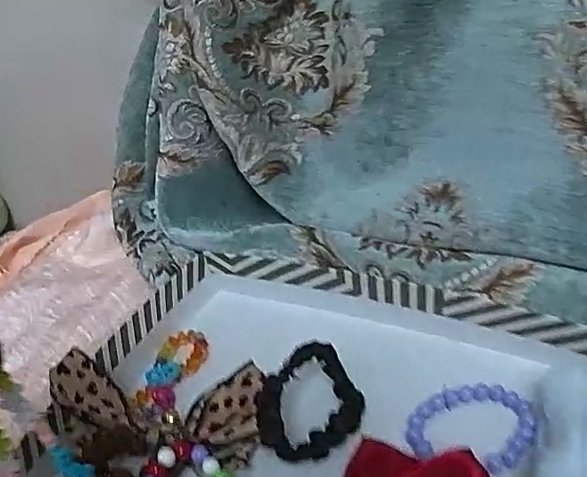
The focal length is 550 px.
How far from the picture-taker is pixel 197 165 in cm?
46.2

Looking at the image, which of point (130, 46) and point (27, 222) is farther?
point (27, 222)

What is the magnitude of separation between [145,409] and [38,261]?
289mm

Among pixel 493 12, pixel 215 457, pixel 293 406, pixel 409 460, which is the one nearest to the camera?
pixel 409 460

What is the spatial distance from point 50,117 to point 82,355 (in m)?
0.453

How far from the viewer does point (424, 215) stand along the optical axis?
0.393 meters

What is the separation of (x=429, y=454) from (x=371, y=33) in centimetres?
27.6

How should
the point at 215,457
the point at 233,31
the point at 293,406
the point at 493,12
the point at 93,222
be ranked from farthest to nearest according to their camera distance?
the point at 93,222
the point at 233,31
the point at 493,12
the point at 293,406
the point at 215,457

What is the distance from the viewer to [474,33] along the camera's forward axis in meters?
0.353

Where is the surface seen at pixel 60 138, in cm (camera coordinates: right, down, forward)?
(-28.6, -14.4, 65.3)

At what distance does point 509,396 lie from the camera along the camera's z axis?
0.923 feet

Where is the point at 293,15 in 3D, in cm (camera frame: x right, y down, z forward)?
(0.3, -19.1, 43.4)

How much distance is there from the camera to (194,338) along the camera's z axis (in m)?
0.368

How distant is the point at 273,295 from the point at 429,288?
118mm

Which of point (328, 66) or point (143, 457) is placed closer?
point (143, 457)

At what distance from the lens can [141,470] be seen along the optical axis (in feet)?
0.861

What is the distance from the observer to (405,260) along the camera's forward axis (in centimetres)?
38.2

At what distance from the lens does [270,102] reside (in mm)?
443

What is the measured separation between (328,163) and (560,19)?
214mm

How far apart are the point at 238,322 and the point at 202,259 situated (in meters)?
0.057

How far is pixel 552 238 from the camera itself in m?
0.343

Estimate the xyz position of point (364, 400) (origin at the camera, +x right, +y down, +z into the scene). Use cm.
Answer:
(4.1, 8.9, 29.4)
